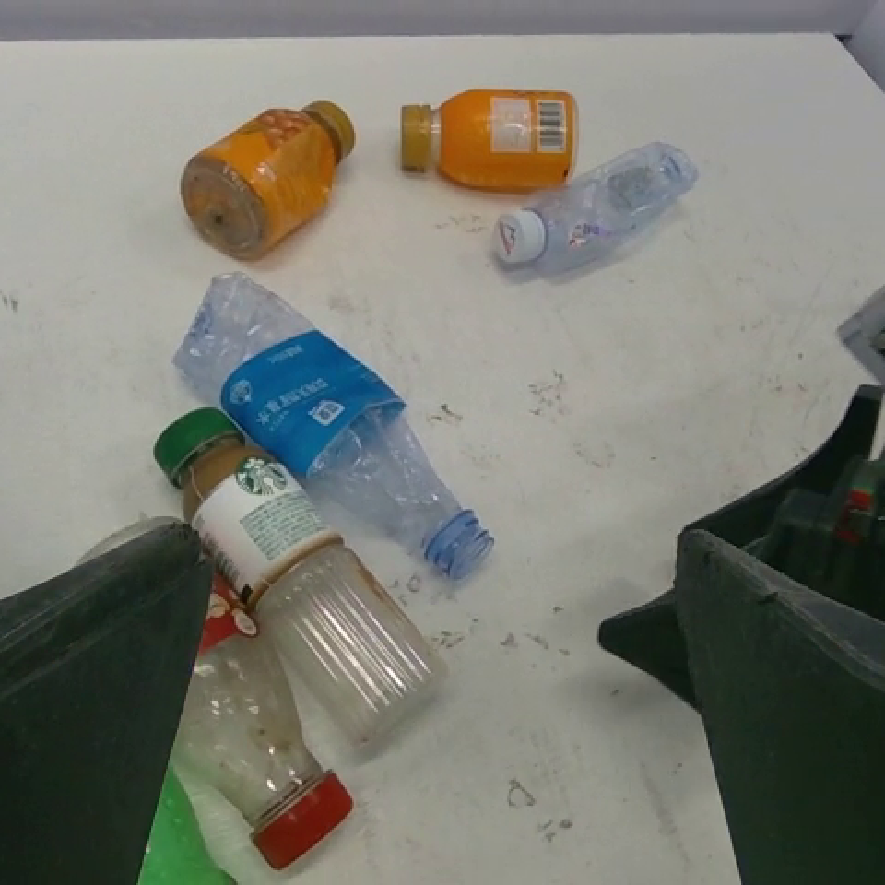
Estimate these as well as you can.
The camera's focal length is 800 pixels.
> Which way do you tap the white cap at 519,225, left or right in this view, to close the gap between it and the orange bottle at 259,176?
left
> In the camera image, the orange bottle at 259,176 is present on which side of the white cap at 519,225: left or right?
left
